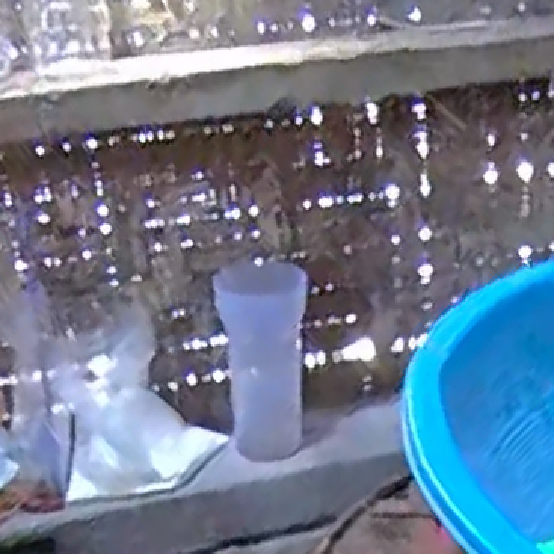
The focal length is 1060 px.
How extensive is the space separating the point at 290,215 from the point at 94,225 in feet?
0.569

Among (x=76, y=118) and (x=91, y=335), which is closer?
(x=76, y=118)

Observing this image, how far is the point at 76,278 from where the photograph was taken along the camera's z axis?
92.1 centimetres

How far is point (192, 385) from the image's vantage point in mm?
988

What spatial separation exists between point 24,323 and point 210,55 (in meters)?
0.285

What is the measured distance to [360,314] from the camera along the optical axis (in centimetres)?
100.8

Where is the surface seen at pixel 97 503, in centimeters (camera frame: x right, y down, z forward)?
(-15.2, 19.1, 89.3)

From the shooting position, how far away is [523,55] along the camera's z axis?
3.054 feet

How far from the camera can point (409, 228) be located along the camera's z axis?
98.7 centimetres

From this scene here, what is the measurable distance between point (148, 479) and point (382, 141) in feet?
1.170

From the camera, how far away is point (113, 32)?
818 millimetres

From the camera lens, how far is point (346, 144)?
0.920 meters

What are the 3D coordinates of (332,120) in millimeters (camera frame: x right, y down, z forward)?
(47, -133, 902)

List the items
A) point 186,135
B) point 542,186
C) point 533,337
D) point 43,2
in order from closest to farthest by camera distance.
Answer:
point 533,337 < point 43,2 < point 186,135 < point 542,186

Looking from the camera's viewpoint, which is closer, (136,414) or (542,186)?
(136,414)

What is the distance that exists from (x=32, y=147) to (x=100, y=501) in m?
0.304

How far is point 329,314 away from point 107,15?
34.9 cm

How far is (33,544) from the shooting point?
88.1cm

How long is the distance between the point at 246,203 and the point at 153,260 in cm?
9.6

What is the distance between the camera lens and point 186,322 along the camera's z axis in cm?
96.2

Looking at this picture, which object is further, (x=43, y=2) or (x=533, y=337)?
(x=43, y=2)

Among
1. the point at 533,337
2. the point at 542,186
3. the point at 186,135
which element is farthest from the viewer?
the point at 542,186

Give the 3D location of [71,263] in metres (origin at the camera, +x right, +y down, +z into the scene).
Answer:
(-0.179, -0.012, 0.917)
